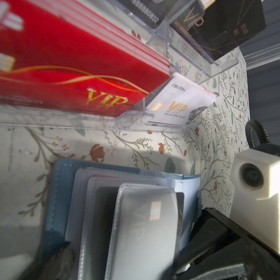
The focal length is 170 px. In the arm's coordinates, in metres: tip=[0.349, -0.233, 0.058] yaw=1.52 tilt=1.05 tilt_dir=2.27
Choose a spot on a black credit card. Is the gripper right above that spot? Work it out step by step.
Black credit card: at (148, 222)
Going straight down, the gripper lands at: (135, 246)
Offset right in the picture ~ 0.008 m
Offset up in the picture ~ 0.011 m
Picture right, in the arm's axes = (cos(yaw), sin(yaw)) = (cos(1.52), sin(1.52)) = (0.051, 0.999)
Picture up, in the arm's axes = (-sin(yaw), cos(yaw)) = (-0.999, 0.051)
Move = offset right * picture right + offset up * picture up = 0.008 * (0.051, 0.999) + 0.011 * (-0.999, 0.051) = (-0.011, 0.009) m
New position = tip + move = (0.349, -0.233) + (-0.011, 0.009) = (0.338, -0.224) m
Length of the move = sqrt((-0.011)**2 + 0.009**2) = 0.014 m
Lined up (within 0.02 m)? 0.014 < 0.02, so yes
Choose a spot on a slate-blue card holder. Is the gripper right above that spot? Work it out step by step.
Slate-blue card holder: at (56, 201)
Going straight down, the gripper lands at: (135, 246)
Offset right in the picture ~ -0.036 m
Offset up in the picture ~ 0.025 m
Picture right, in the arm's axes = (cos(yaw), sin(yaw)) = (cos(1.52), sin(1.52)) = (0.051, 0.999)
Picture up, in the arm's axes = (-sin(yaw), cos(yaw)) = (-0.999, 0.051)
Move = offset right * picture right + offset up * picture up = -0.036 * (0.051, 0.999) + 0.025 * (-0.999, 0.051) = (-0.027, -0.035) m
New position = tip + move = (0.349, -0.233) + (-0.027, -0.035) = (0.322, -0.268) m
Length of the move = sqrt((-0.027)**2 + (-0.035)**2) = 0.044 m
Lined up (within 0.02 m)? 0.044 >= 0.02, so no
